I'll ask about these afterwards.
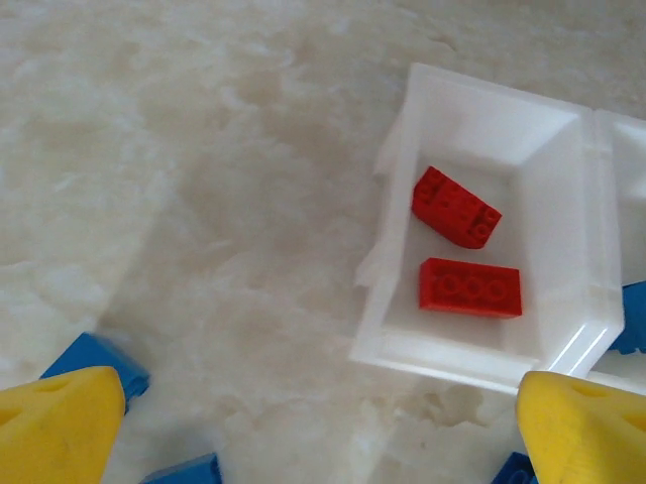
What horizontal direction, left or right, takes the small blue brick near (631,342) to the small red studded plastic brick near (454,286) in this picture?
left
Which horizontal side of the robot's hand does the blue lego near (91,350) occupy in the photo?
left
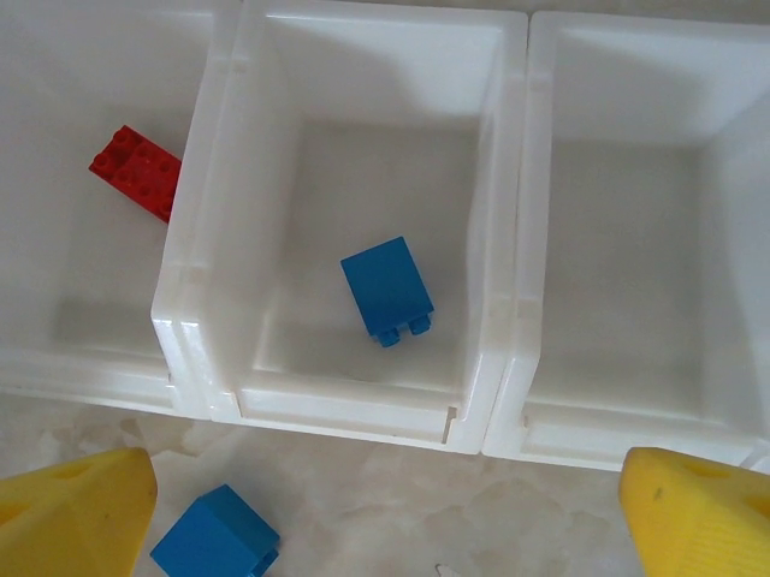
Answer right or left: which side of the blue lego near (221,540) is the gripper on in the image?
right
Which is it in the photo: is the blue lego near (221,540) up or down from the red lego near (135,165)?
down
